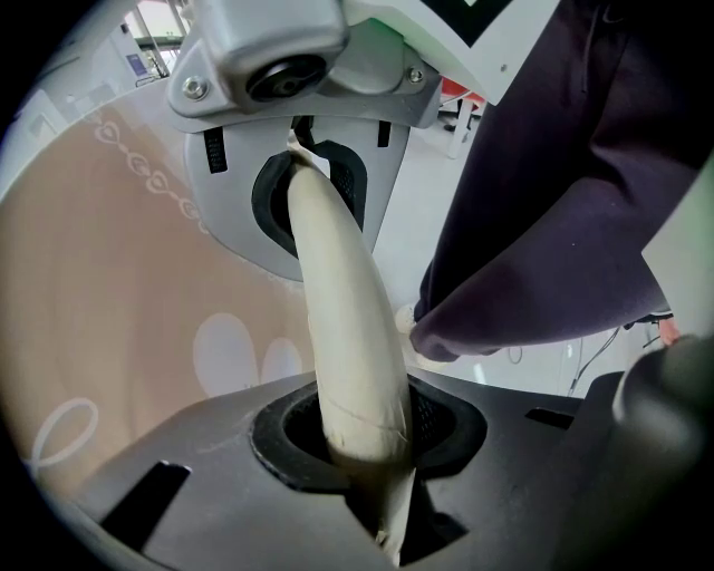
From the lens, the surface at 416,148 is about one hundred six centimetres away.
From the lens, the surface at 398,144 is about seven centimetres away.
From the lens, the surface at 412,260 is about eighty-three centimetres away.
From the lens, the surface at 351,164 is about seven centimetres away.
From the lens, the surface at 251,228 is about seven centimetres away.
